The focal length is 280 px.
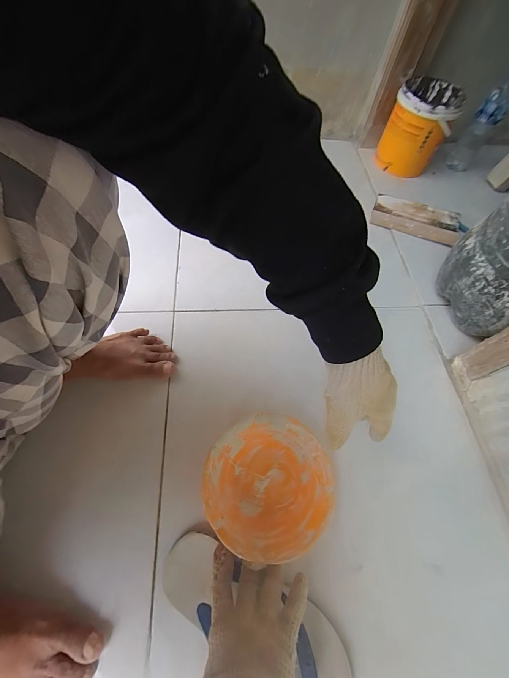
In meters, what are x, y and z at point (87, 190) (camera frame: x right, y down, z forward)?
(-0.098, -0.087, 0.163)

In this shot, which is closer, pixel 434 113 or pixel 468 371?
pixel 468 371

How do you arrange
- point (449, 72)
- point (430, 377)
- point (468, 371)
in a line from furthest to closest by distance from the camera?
point (449, 72)
point (430, 377)
point (468, 371)

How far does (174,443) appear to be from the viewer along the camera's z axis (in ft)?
1.454

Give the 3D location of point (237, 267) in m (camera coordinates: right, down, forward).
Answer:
(-0.034, -0.140, 0.542)

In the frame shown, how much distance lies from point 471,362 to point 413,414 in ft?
0.480

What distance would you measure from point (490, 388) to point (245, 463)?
1.274 feet

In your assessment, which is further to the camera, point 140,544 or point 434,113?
point 434,113

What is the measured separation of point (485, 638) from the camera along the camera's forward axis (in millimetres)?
366

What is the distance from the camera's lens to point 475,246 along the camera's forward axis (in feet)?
1.506

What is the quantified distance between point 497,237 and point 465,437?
331 millimetres

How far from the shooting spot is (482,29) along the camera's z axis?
0.638m

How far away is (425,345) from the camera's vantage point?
543mm

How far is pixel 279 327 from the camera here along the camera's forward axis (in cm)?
54.1

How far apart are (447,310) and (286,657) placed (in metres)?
0.581

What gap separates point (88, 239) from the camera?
17.9 centimetres

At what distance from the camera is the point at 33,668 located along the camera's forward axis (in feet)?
0.946

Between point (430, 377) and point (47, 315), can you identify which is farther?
point (430, 377)

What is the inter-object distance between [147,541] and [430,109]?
3.562 ft

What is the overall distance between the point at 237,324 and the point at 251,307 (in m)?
0.049

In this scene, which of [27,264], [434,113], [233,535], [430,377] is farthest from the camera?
[434,113]

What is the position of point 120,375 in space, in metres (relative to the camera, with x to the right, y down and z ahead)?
(-0.213, 0.058, 0.443)

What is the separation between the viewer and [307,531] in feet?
1.126
